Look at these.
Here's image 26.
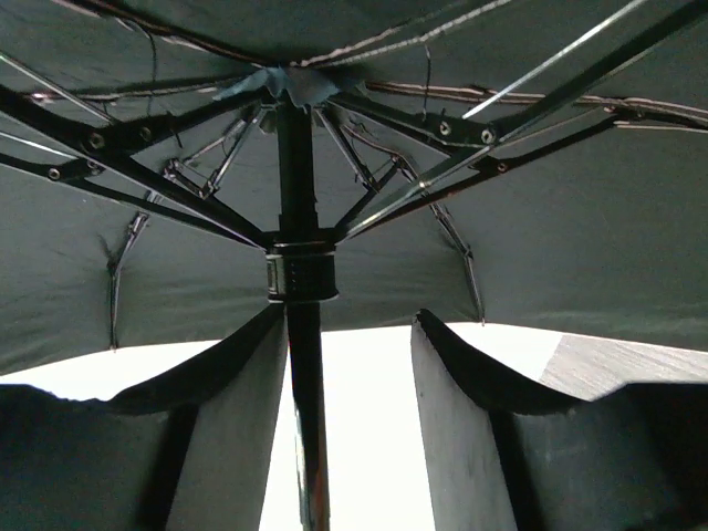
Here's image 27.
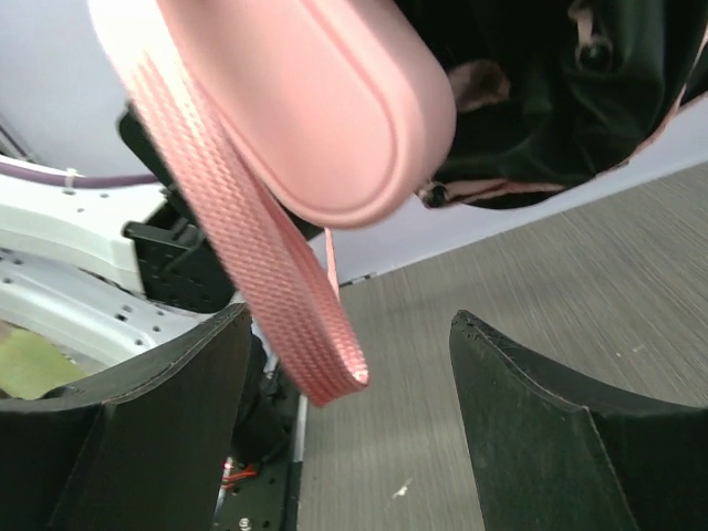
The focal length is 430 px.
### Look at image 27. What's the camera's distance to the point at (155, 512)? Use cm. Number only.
8.3

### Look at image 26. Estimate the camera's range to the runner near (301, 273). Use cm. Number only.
13.9

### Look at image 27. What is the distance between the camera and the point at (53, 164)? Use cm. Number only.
56.8

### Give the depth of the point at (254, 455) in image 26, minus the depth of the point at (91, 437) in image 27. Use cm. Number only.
5.0

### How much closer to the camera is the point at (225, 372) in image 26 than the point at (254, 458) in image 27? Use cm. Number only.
33.6

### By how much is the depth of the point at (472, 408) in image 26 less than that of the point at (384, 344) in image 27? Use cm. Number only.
43.9

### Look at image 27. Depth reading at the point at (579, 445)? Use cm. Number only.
6.4

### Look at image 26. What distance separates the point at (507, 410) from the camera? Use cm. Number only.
6.3

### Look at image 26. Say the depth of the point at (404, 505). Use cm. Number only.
72.2

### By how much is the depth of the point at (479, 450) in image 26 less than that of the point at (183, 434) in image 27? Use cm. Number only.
2.0

